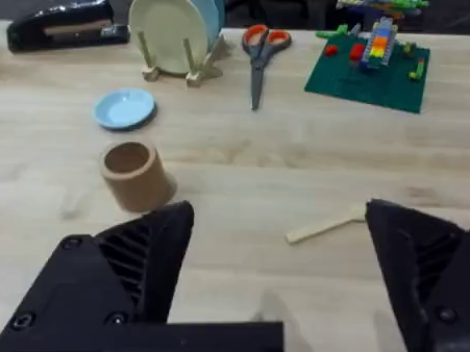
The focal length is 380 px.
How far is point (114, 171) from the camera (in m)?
0.398
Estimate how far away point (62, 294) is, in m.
0.118
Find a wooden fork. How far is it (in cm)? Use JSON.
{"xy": [327, 226], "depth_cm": 39.2}
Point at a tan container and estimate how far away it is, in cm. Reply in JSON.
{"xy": [135, 176], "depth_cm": 37.3}
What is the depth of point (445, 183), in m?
0.428
